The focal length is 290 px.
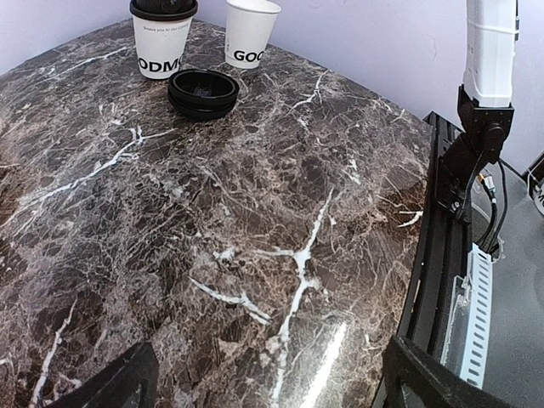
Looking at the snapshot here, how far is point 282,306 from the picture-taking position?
0.227m

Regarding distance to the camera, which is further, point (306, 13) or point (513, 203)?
point (306, 13)

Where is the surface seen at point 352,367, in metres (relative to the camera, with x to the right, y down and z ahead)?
(0.071, 0.131, 0.204)

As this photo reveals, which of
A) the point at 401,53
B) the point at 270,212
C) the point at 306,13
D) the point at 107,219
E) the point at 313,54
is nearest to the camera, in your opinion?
the point at 107,219

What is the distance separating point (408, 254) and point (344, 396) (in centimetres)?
16.7

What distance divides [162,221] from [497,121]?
0.401 meters

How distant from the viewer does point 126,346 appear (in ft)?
0.590

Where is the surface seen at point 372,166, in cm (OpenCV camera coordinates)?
(14.2, -5.2, 36.6)

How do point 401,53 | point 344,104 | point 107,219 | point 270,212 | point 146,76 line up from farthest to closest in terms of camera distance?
point 401,53 → point 344,104 → point 146,76 → point 270,212 → point 107,219

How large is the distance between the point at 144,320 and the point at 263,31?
42.3cm

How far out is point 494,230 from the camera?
34.2 cm

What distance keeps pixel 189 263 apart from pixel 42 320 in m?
0.136

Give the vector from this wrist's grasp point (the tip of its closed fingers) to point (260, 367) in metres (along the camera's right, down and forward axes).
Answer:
(-0.006, 0.066, 0.101)

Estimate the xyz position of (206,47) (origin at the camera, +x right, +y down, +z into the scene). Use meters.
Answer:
(-0.111, -0.297, 0.487)

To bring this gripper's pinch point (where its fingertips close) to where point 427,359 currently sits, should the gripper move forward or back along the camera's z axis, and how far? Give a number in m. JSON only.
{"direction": "back", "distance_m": 0.022}

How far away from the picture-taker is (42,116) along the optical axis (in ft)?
0.973

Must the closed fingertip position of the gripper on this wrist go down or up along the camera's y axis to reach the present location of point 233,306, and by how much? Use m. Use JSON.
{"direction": "down", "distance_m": 0.025}

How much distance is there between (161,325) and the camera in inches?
7.74

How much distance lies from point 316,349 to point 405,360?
0.484 feet

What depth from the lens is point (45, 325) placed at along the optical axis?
0.168 meters

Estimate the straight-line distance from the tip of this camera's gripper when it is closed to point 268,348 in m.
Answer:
0.124

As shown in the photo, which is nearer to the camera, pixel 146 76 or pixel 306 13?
pixel 146 76

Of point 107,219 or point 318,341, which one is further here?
point 107,219

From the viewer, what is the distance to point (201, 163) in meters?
0.303

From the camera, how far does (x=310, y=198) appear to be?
0.306 meters

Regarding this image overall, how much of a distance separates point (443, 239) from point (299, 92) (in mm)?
306

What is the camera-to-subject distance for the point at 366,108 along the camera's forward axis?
0.463 m
